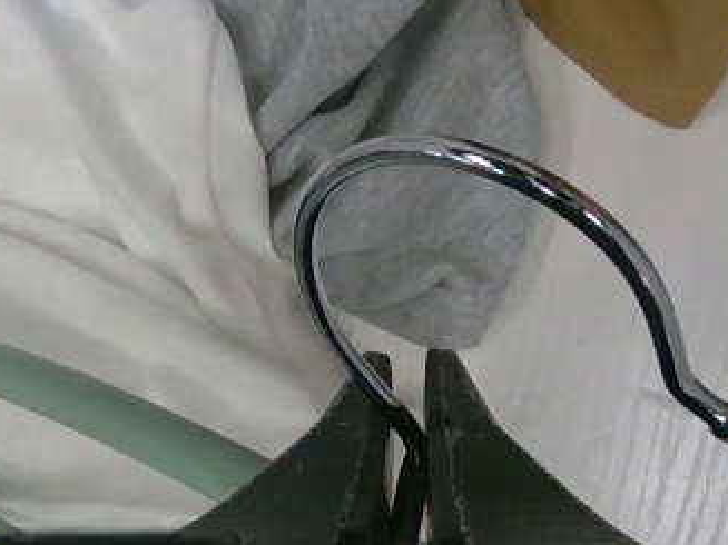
**Question:** At what distance from the camera does the surface at (x=620, y=36) appear? Roughly is fine.
**Answer:** 25 cm.

**Question:** At what distance from the camera does the surface at (x=689, y=105) appear? Roughly is fine.
**Answer:** 25 cm.

**Question:** At what distance from the camera does the surface at (x=617, y=461) appear? Roughly is fine.
**Answer:** 25 cm.

**Question:** At what distance from the camera does the surface at (x=517, y=94) appear? Roughly is fine.
**Answer:** 25 cm.

**Question:** At what distance from the camera does the surface at (x=497, y=263) appear? Roughly is fine.
**Answer:** 25 cm.

**Question:** At what distance from the camera does the surface at (x=179, y=370) appear? Roughly is fine.
**Answer:** 27 cm.

**Question:** Give me the depth of the surface at (x=370, y=490). Roughly is fine.
**Answer:** 9 cm.

**Question:** Report the point-to-point distance between the surface at (x=370, y=490) and the surface at (x=620, y=36). Roughly is fine.
**Answer:** 20 cm.

